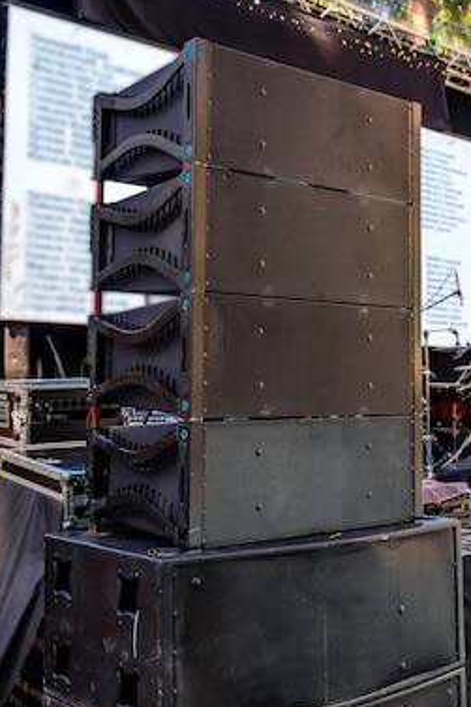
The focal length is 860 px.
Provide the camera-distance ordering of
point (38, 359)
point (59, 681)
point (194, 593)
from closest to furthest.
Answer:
point (194, 593) → point (59, 681) → point (38, 359)

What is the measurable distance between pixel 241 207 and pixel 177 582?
85 centimetres

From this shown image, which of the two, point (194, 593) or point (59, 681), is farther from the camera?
point (59, 681)

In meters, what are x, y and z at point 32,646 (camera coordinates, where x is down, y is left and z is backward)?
(0.88, 0.61, -2.64)

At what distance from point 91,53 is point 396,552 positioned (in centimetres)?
420

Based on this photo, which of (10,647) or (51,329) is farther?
(51,329)

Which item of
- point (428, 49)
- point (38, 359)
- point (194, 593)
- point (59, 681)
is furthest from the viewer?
point (428, 49)

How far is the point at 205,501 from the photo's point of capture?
6.39 ft

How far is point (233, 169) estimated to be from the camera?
1.99 m

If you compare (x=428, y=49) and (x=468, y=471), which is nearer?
(x=468, y=471)

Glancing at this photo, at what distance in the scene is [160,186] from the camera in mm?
2089

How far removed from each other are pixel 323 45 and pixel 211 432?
18.2 ft

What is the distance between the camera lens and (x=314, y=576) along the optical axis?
206 cm

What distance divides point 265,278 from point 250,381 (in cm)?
25

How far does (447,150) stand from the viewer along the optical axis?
7872 millimetres

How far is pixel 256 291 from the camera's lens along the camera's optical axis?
202cm

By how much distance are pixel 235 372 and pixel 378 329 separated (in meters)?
0.50

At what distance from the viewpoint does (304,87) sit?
212 cm

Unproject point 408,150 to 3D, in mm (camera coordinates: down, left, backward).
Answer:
(-570, -485, -2395)

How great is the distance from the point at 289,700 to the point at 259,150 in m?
1.28

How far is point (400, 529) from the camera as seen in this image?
229 cm

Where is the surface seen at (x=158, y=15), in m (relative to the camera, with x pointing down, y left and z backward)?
(-2.26, 0.52, -5.71)

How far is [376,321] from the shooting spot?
2.28 meters
